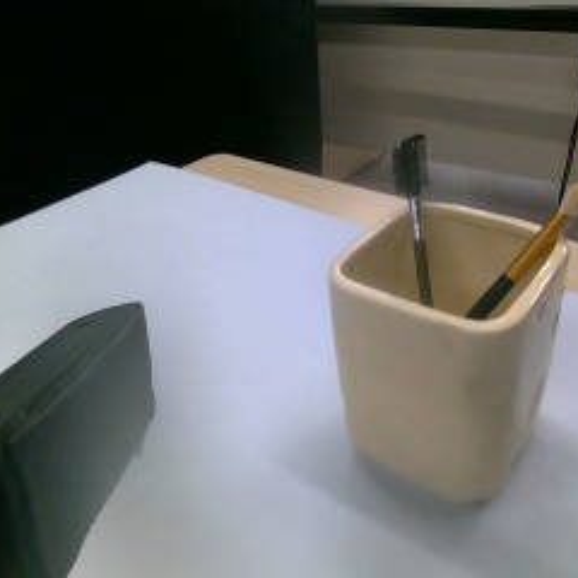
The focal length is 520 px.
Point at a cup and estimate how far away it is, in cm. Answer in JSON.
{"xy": [444, 374], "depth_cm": 19.2}
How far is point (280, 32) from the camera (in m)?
1.293
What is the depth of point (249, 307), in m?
0.385
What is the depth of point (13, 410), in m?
0.061
